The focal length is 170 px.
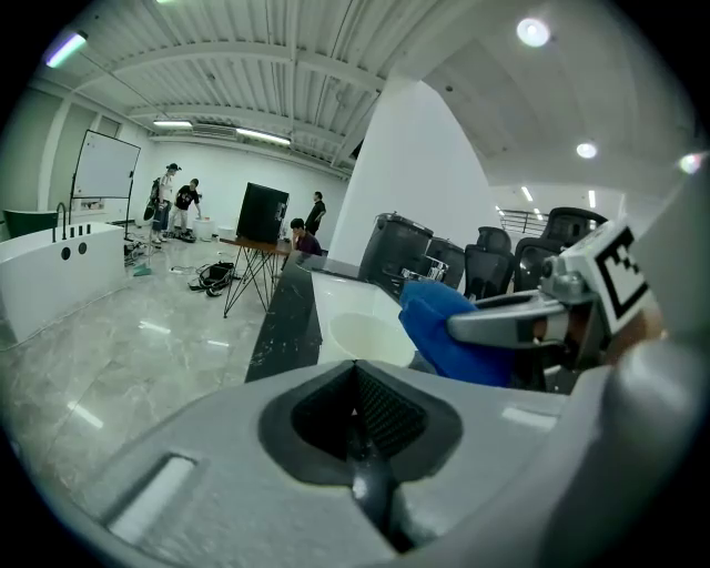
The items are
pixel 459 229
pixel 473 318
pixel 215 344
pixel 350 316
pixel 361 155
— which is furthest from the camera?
pixel 459 229

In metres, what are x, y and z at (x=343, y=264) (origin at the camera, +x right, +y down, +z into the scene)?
(-0.062, -0.089, 0.882)

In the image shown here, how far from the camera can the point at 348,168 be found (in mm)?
3981

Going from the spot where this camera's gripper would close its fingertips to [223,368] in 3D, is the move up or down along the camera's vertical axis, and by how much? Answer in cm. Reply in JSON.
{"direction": "down", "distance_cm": 54.1}

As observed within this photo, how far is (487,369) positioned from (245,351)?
1.472m

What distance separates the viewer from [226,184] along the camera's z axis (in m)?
3.199

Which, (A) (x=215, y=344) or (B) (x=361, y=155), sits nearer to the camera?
(A) (x=215, y=344)

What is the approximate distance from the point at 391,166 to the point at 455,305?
5.449ft

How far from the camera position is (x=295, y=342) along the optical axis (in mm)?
219

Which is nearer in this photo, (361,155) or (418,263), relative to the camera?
(361,155)

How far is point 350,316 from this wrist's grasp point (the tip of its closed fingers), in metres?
0.053

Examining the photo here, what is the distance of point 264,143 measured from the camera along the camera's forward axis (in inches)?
125.34

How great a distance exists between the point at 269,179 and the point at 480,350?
4.963 metres

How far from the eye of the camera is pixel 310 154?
3.735 m

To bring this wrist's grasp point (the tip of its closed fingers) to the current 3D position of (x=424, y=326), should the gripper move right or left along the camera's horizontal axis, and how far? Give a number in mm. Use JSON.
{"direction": "right", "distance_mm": 60}

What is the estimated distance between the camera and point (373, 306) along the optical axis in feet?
2.211

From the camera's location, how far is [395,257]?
5.310ft

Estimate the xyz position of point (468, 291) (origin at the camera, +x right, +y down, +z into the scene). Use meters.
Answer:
(0.949, 0.083, 1.239)

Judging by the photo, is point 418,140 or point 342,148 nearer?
point 418,140

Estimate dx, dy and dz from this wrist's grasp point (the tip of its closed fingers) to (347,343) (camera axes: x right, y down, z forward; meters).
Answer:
(-0.015, 0.007, 0.047)

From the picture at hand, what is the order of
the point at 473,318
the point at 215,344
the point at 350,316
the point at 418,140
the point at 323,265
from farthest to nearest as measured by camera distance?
the point at 418,140, the point at 215,344, the point at 323,265, the point at 350,316, the point at 473,318

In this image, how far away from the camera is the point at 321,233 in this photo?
14.897 ft

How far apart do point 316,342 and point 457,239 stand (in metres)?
2.690

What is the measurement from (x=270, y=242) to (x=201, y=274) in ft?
4.016

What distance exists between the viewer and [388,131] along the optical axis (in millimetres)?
1244

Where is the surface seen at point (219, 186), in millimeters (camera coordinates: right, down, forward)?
(-3349, -2333, 3125)

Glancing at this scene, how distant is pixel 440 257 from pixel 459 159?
1729 mm
